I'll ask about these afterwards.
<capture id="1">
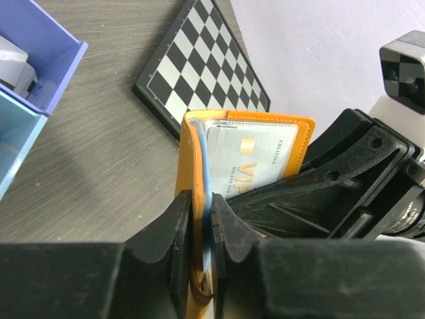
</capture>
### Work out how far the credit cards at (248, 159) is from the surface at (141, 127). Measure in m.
0.214

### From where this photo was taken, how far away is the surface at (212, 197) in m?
0.127

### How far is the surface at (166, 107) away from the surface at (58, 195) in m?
0.177

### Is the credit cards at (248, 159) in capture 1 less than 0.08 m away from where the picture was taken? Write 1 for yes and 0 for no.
0

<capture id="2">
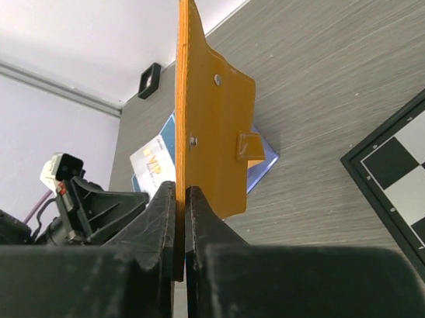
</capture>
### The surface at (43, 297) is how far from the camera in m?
0.030

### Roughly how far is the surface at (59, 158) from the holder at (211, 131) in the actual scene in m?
0.378

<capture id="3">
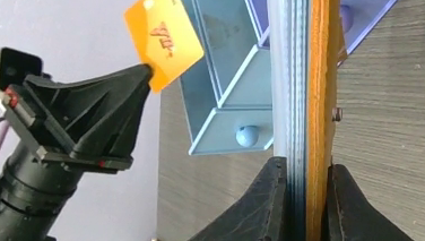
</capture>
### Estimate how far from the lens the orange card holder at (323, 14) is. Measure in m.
0.100

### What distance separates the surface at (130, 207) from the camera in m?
0.853

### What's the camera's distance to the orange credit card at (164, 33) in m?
0.394

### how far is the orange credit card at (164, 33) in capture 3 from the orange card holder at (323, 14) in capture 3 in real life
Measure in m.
0.303

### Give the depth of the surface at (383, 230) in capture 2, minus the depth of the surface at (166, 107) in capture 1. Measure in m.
-0.074

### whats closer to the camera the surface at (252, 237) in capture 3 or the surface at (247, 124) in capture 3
surface at (252, 237) in capture 3

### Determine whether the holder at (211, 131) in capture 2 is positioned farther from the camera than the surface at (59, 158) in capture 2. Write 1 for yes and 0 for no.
0

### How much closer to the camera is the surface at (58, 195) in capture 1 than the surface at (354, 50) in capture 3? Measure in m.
0.087

